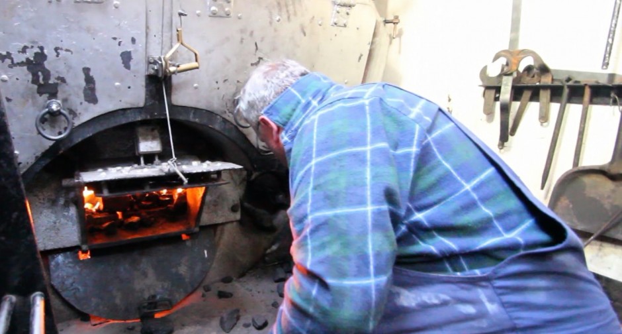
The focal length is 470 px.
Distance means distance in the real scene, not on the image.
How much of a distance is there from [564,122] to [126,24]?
5.59ft

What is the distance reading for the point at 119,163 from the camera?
69.9 inches

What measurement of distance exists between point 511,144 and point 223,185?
1.32 m

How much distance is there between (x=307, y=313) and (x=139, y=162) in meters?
1.22

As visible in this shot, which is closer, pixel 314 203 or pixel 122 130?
pixel 314 203

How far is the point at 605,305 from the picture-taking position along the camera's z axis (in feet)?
3.01

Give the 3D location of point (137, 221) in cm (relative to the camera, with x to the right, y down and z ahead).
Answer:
(-74, 23, 198)

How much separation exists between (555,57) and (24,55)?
1.94 meters

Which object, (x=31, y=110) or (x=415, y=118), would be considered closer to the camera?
(x=415, y=118)

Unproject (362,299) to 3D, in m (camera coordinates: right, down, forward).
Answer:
(0.08, 0.21, 0.75)

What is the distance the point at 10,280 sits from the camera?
0.70m

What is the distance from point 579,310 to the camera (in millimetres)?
869

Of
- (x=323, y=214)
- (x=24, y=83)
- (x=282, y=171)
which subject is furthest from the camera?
(x=282, y=171)

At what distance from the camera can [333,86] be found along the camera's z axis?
3.33ft

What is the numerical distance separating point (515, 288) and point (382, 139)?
364 millimetres

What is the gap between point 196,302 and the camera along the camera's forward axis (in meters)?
2.09

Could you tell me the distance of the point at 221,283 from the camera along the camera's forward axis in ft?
7.36

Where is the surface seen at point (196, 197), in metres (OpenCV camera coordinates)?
(-0.50, 0.13, 2.04)

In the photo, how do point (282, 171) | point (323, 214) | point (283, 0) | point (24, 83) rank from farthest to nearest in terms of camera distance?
point (282, 171) → point (283, 0) → point (24, 83) → point (323, 214)

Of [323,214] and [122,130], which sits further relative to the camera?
[122,130]

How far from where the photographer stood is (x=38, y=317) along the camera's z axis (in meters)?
0.67

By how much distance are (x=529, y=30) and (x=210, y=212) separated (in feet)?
5.28

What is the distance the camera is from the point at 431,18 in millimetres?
2352
